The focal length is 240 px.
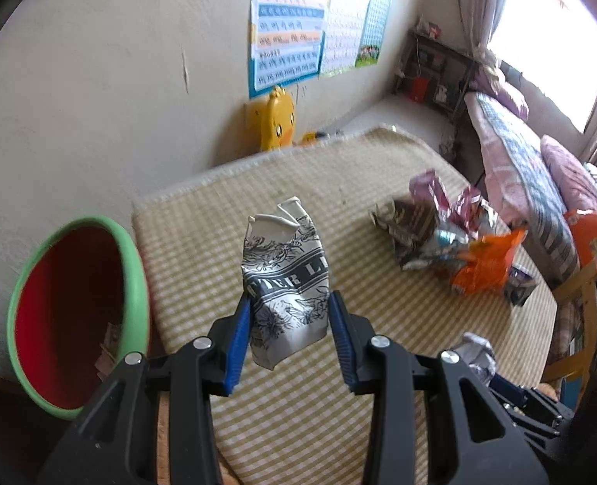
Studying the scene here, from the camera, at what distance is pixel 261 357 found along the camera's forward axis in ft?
0.386

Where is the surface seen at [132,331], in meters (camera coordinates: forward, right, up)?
(0.152, -0.137, -0.075)

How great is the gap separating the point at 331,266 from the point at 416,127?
68.36 inches

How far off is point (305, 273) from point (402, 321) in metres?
0.155

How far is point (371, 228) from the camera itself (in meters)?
0.281

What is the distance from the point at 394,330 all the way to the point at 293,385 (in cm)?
11.1

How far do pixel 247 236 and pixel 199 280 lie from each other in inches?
4.91

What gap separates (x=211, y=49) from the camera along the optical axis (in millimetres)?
362

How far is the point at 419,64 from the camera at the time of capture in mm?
1601

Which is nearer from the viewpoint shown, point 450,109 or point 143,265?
point 143,265

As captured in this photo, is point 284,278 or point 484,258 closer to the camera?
point 284,278

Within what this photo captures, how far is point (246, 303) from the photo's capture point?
10.7cm

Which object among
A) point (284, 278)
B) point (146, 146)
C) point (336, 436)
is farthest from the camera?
point (146, 146)

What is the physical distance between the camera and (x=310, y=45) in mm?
607

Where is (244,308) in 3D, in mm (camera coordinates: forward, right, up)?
(103, -24, -30)

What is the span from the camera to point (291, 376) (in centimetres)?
18.1

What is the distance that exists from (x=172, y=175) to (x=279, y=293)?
51.8cm

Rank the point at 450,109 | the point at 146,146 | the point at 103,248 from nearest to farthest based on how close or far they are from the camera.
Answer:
the point at 103,248, the point at 146,146, the point at 450,109

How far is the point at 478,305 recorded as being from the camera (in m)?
0.235

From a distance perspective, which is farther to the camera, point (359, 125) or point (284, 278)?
point (359, 125)

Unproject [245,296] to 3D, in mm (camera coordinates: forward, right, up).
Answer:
(112, -25, -26)

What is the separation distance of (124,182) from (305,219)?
1.486 ft

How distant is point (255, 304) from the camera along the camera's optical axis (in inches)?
4.37
